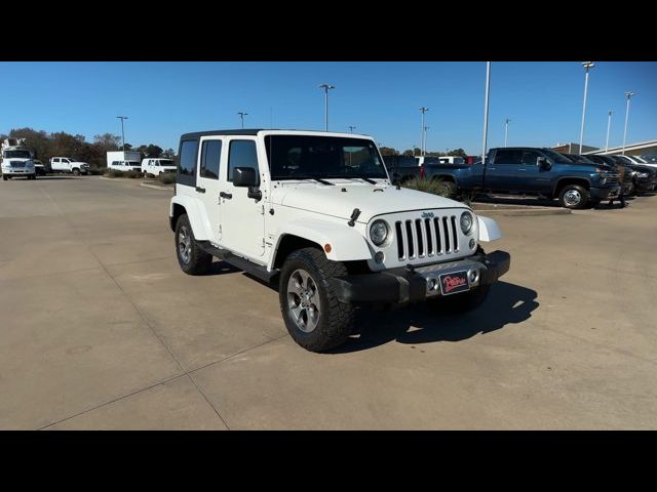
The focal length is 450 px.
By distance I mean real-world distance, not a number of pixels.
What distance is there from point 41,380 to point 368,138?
4.08 meters

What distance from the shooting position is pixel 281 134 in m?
4.78

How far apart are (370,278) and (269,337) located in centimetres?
132

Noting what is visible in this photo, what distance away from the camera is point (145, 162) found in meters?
43.6

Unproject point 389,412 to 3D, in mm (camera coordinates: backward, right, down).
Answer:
(-2975, 401, 1094)

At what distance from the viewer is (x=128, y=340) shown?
409 centimetres

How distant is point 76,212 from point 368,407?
13.4 metres

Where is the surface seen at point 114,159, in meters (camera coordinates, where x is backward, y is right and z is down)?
(-51.03, -24.09, -9.76)

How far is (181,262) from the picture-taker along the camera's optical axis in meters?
6.61

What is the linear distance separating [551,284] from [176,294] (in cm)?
483

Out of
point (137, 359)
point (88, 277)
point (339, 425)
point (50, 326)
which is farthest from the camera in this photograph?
point (88, 277)

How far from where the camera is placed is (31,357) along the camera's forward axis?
12.2 ft

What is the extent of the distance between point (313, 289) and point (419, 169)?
1241 centimetres

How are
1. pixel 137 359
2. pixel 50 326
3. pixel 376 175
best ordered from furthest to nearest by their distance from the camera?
pixel 376 175 > pixel 50 326 > pixel 137 359

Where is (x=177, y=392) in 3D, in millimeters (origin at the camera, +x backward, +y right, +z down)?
(-3205, -1070, 1034)

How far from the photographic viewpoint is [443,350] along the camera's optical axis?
12.9ft

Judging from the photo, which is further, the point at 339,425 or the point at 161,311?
the point at 161,311

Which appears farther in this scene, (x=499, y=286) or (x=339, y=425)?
(x=499, y=286)

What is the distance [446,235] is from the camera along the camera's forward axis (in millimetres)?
4027

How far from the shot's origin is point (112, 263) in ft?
23.1

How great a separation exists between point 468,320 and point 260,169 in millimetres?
2640

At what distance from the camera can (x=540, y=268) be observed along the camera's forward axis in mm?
6859

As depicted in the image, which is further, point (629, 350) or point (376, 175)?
point (376, 175)
